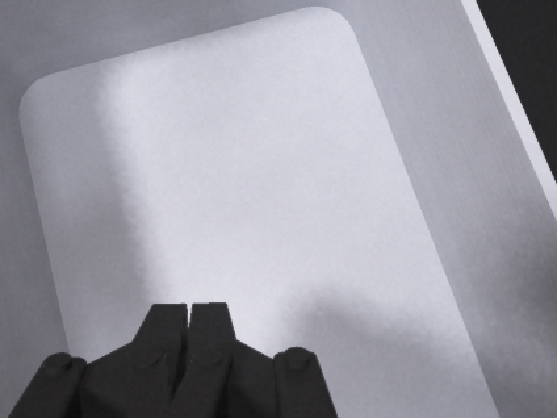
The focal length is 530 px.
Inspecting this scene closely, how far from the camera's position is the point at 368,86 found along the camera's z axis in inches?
8.40

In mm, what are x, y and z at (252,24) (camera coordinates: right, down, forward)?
(-11, -75, 215)

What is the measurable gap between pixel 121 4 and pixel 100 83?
0.125 feet

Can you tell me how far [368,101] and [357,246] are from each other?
0.190 ft

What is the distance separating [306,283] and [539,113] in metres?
0.117

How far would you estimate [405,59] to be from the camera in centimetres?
18.1

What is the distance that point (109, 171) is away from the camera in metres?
0.198

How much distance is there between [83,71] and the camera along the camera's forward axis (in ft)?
0.672

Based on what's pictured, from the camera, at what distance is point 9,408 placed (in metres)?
0.127

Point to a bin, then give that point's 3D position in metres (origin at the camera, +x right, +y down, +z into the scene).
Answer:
(263, 178), at (-0.006, -0.012, 0.202)

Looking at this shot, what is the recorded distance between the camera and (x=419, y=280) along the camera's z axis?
19.9 centimetres

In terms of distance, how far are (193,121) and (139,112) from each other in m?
0.021

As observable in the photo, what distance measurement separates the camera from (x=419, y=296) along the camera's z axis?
0.649ft

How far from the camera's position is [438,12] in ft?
0.500

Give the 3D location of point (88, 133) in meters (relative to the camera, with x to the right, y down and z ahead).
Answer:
(-0.074, -0.029, 0.200)
